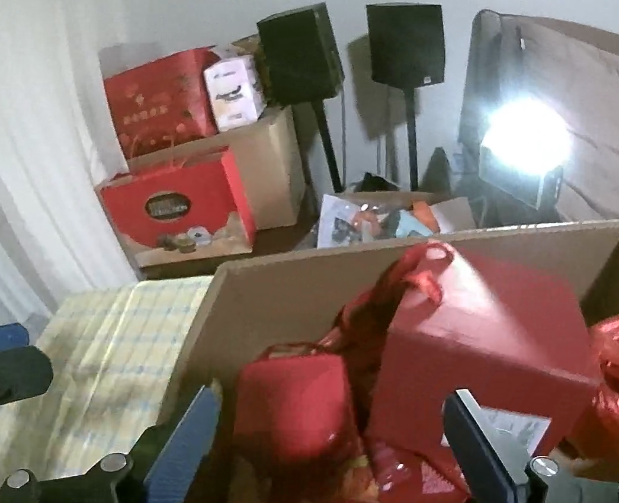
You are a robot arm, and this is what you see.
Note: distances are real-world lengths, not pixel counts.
Euclidean distance pixel (x=414, y=454) to pixel (x=430, y=495) ... 3 cm
viewer distance to pixel (x=383, y=473) ... 21 cm
pixel (x=377, y=419) z distance from camera ... 20 cm
